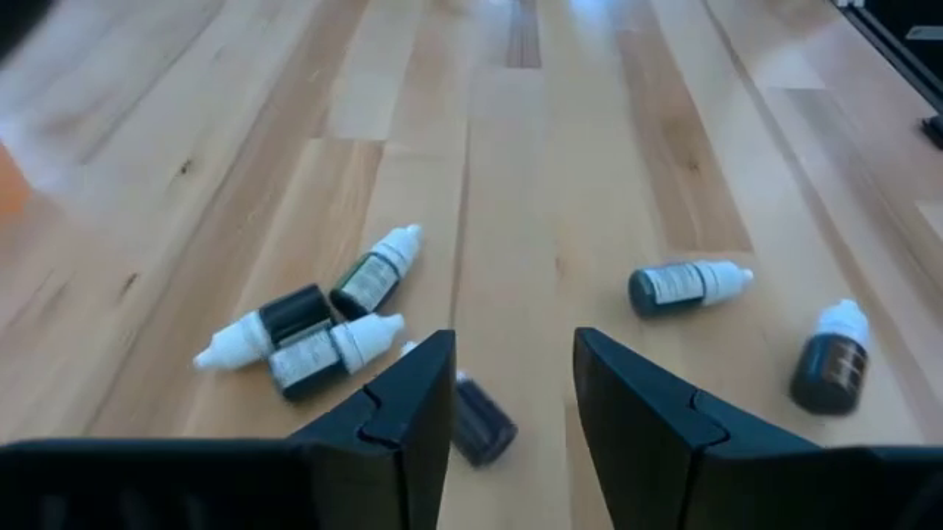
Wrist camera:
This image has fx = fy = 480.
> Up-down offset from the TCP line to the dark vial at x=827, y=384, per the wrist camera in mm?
down by 34
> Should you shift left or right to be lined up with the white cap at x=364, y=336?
left
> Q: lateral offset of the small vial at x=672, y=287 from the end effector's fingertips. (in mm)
right by 64
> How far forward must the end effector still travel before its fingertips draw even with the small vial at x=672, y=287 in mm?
69
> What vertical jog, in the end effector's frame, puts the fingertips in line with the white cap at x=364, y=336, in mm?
down by 24
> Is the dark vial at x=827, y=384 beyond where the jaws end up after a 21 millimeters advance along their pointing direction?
yes
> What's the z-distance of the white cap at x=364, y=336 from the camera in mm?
167
